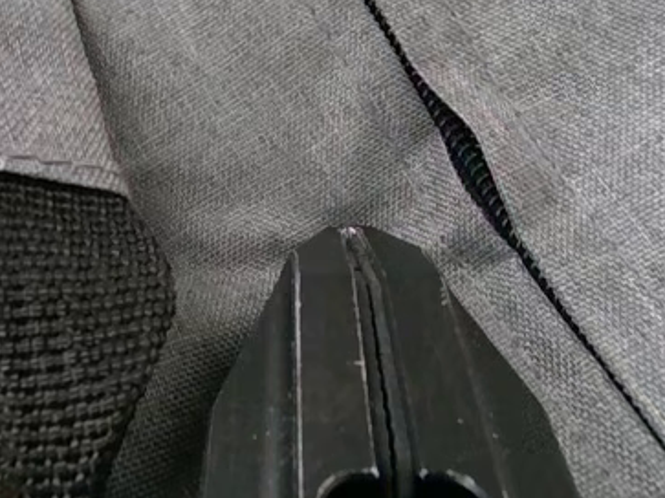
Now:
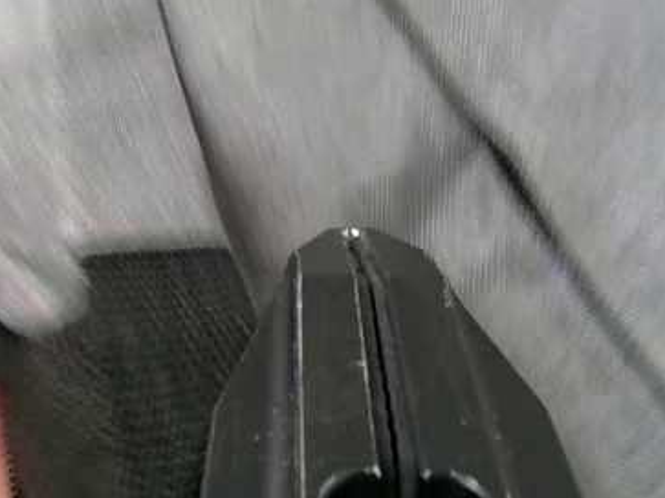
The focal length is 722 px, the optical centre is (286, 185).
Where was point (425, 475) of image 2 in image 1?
on the gripper
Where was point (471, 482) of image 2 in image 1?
on the gripper
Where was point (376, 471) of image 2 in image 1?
on the gripper
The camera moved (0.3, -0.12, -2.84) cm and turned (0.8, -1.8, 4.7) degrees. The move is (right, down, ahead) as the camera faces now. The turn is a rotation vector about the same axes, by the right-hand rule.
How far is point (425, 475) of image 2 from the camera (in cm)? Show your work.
Match in image 1: it moves with the camera, so can't triangulate
Depth by eye ≈ 5.7 cm
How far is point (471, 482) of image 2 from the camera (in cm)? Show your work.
Match in image 1: it moves with the camera, so can't triangulate
Depth by eye ≈ 5.6 cm
